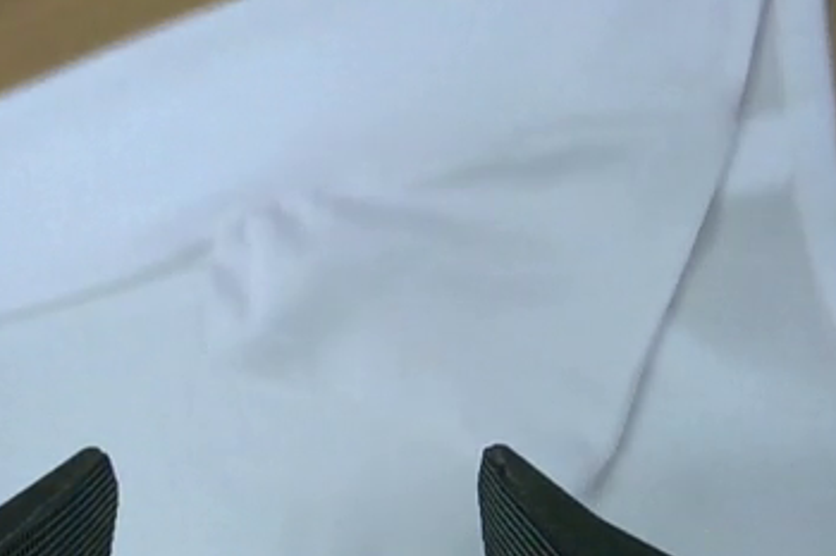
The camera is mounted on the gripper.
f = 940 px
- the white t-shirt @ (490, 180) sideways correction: 6.3 cm right
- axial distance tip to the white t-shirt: 17.0 cm
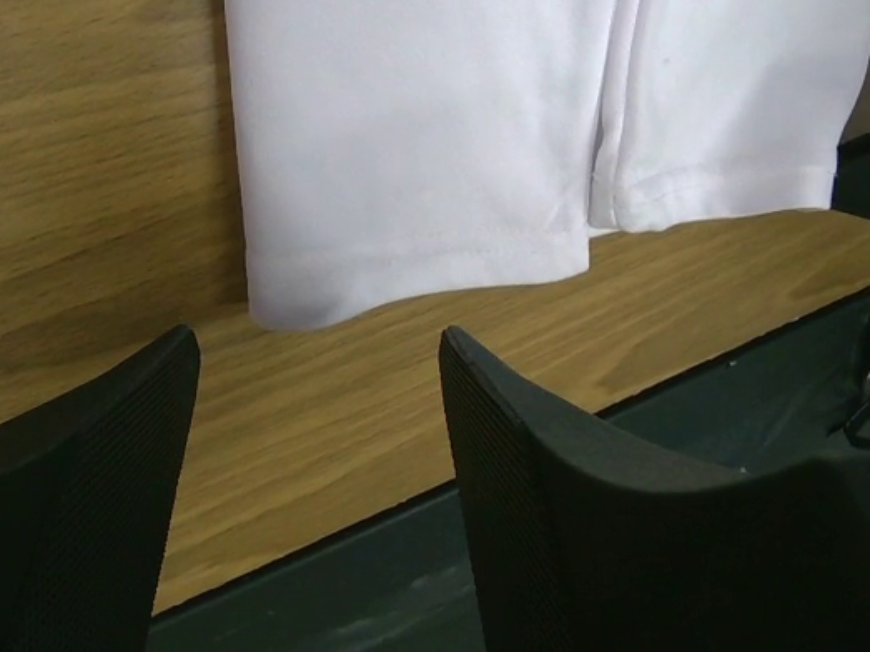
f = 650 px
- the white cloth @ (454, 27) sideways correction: 3.5 cm right
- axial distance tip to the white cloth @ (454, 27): 7.2 cm
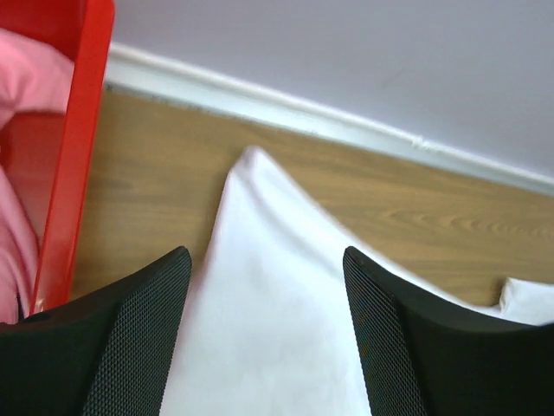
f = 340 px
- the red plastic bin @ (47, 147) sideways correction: 14.6 cm left
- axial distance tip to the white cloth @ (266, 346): 0.8 cm
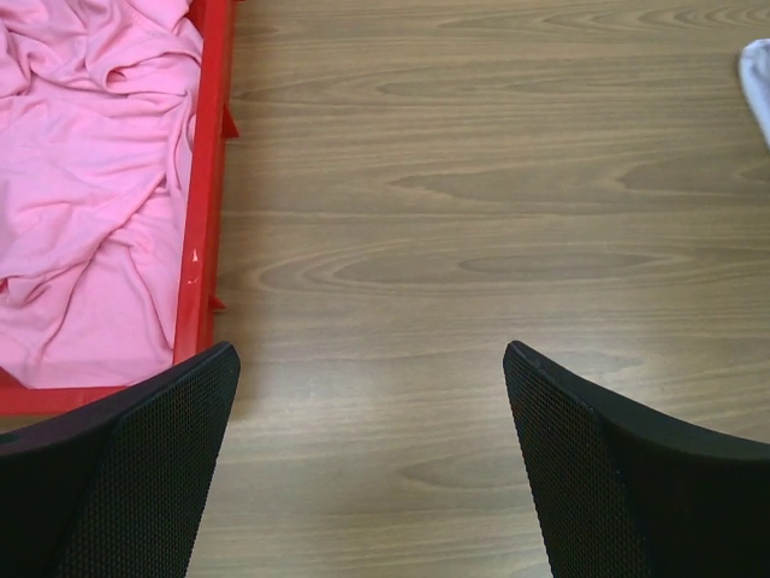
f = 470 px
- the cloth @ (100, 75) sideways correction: 22.7 cm left
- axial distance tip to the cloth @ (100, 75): 29.8 cm
